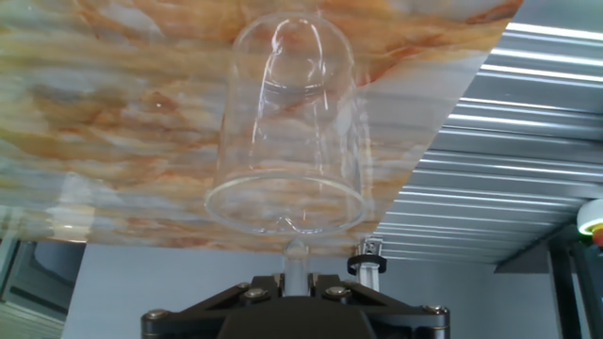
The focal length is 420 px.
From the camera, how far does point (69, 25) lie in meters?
0.285

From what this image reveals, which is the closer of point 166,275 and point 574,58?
point 574,58

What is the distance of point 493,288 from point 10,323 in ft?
3.676

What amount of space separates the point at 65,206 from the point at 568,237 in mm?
684

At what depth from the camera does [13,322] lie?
1.028m

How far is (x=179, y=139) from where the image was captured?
0.411 metres

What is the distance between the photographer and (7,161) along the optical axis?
0.458 meters

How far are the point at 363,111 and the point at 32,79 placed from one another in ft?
0.871

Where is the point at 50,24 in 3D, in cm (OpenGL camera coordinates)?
(-16.8, 9.4, -28.4)

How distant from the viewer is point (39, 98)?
35.7cm

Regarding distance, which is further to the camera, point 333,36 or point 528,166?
point 528,166

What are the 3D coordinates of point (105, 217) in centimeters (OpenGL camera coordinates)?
(-28.0, -7.4, -60.4)

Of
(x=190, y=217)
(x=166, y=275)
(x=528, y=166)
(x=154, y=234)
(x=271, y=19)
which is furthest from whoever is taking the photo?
(x=166, y=275)

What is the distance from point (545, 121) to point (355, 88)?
17.4cm

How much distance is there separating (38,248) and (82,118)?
0.605 m

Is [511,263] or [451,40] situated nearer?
[451,40]

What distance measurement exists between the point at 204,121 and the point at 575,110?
316mm

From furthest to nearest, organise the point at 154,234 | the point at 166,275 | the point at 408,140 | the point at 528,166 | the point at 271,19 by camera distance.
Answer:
the point at 166,275 > the point at 154,234 > the point at 528,166 > the point at 408,140 > the point at 271,19

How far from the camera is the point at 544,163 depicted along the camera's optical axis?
17.15 inches

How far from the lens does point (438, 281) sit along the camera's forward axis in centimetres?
82.9

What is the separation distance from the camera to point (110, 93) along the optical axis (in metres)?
0.348

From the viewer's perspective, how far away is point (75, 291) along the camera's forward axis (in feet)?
2.786

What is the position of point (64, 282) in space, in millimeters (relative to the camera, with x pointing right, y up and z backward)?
(-546, -267, -975)
